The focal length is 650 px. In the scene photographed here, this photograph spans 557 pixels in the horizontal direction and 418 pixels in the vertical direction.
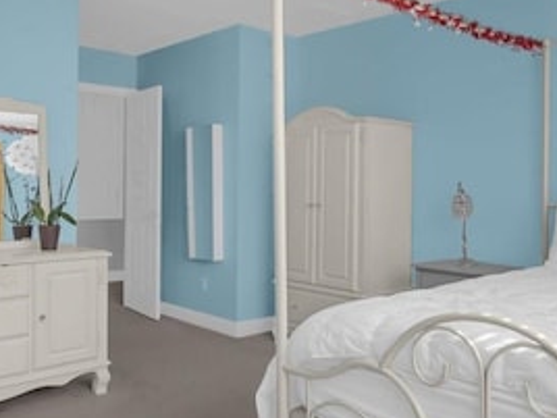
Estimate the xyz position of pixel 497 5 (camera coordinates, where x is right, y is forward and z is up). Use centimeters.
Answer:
(143, 410, 132)

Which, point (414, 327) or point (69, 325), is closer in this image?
point (414, 327)

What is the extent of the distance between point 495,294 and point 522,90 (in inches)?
75.2

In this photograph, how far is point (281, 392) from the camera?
2199 millimetres

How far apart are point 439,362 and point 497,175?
103 inches

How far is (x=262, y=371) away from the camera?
430cm

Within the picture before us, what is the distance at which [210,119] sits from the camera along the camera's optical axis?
18.3 feet

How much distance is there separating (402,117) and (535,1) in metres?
1.25

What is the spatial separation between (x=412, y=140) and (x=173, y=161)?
7.82 feet

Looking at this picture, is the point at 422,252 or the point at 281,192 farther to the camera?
the point at 422,252

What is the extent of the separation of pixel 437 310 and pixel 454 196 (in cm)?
244

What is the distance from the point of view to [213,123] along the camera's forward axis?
554 cm

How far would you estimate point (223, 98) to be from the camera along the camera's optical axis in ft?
17.8

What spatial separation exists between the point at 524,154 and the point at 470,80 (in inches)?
25.9

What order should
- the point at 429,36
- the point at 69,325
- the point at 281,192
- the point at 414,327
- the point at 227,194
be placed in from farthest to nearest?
the point at 227,194, the point at 429,36, the point at 69,325, the point at 281,192, the point at 414,327

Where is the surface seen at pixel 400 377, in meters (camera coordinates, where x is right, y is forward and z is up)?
(0.35, 1.86, -0.48)

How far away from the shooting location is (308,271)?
4766mm

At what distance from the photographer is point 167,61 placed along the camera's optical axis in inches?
239

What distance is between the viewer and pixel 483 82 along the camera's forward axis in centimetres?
419

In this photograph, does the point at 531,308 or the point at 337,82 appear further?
the point at 337,82

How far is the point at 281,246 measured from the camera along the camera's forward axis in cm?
223

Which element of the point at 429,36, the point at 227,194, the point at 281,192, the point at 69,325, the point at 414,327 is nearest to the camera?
the point at 414,327

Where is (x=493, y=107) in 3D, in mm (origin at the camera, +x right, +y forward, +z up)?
(1404, 4134, 665)
